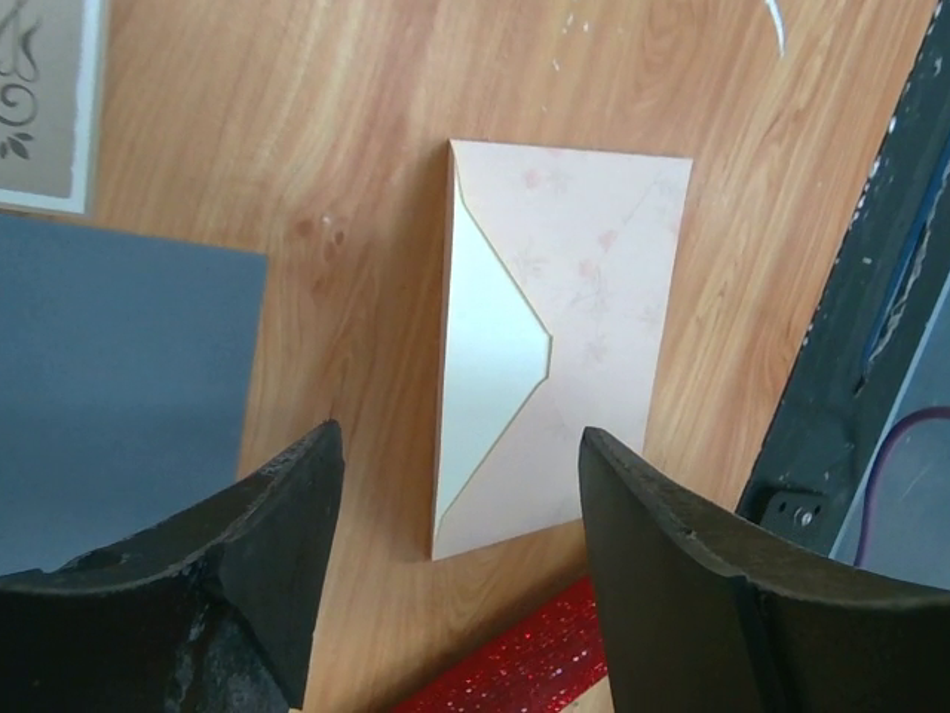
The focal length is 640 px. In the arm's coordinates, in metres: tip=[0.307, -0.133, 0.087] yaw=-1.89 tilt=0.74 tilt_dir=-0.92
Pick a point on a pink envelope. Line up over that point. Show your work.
Pink envelope: at (563, 214)
Where the gripper would land: (352, 350)
Offset right in the picture ~ 0.085 m
Offset up in the picture ~ 0.044 m
Picture right, in the arm's axes = (cos(yaw), sin(yaw)) = (cos(-1.89), sin(-1.89)) = (-0.314, -0.949)
Picture up, in the arm's axes = (-sin(yaw), cos(yaw)) = (0.949, -0.314)
Move = offset right * picture right + offset up * picture up = 0.085 * (-0.314, -0.949) + 0.044 * (0.949, -0.314) = (0.015, -0.094) m
Goal = tip + move = (0.307, -0.133) + (0.015, -0.094) = (0.322, -0.227) m
Length of the move = sqrt(0.015**2 + (-0.094)**2) = 0.095 m
Lined up before moving (within 0.02 m)? 0.095 >= 0.02, so no
